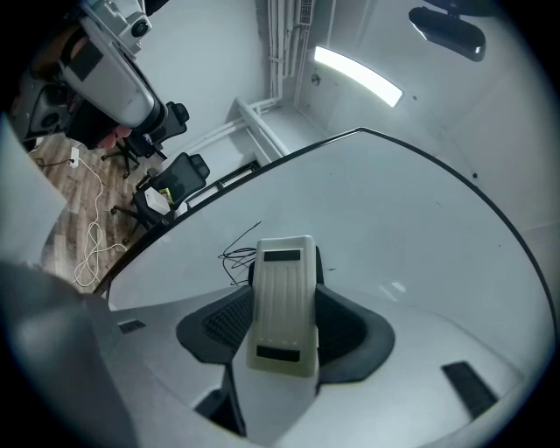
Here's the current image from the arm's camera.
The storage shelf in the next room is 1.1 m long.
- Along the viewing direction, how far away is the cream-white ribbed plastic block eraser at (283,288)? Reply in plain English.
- Roughly 9.6 centimetres from the viewpoint.
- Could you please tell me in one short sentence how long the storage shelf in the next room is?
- The storage shelf in the next room is 1.1 m long.
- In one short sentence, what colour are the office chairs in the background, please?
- The office chairs are black.
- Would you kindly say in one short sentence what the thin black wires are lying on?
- The thin black wires are lying on the white table.
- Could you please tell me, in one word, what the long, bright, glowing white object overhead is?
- Light
